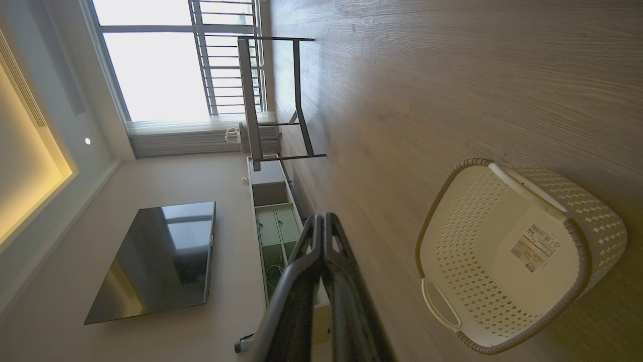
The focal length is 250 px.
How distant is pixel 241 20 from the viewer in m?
3.200

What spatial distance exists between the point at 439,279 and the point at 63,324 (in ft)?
7.329

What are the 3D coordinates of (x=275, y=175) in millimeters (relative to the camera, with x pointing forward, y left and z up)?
(2435, 440, 36)

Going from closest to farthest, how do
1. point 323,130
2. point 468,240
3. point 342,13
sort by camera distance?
1. point 468,240
2. point 342,13
3. point 323,130

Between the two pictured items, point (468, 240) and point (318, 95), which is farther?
point (318, 95)

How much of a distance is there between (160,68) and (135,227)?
221.9 cm

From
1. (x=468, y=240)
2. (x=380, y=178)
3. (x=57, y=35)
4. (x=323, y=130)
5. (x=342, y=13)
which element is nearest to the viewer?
(x=468, y=240)

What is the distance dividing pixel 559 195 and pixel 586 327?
0.800 ft

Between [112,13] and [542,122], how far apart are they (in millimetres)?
4156

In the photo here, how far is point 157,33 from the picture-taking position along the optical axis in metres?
3.018

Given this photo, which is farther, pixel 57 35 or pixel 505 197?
pixel 57 35

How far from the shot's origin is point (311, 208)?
2149 mm

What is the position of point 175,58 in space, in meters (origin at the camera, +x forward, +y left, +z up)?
(3.201, 1.894, 1.580)

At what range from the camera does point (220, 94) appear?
3544 mm

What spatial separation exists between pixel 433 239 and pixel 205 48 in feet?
12.267

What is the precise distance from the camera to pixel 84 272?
5.979 feet

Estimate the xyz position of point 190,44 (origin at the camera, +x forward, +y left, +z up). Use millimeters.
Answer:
(3170, 1680, 1746)

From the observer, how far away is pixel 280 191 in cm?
237.2

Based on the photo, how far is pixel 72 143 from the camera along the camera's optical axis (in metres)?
2.569

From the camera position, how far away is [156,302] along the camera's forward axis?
1.564m

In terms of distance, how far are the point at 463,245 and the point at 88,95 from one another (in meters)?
4.047

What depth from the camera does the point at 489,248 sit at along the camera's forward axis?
1.612 feet

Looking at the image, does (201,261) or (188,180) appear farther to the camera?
(188,180)
